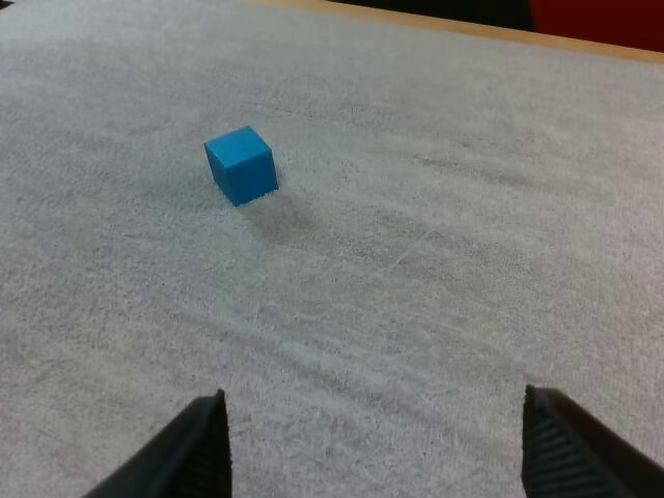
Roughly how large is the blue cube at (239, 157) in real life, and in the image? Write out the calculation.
Physical span: about 5.5 cm
Opposite edges: (230, 133), (256, 198)
Apparent span = sqrt((256 - 230)^2 + (198 - 133)^2) = 70 px
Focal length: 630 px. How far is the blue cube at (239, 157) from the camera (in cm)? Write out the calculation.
Depth = focal length * physical span / apparent span = 630 * 5.5 / 70 = 49.5 cm
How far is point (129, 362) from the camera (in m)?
0.39
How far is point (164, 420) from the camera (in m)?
0.36
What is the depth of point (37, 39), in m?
0.72
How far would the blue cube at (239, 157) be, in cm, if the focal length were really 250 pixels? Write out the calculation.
Depth = focal length * physical span / apparent span = 250 * 5.5 / 70 = 19.6 cm
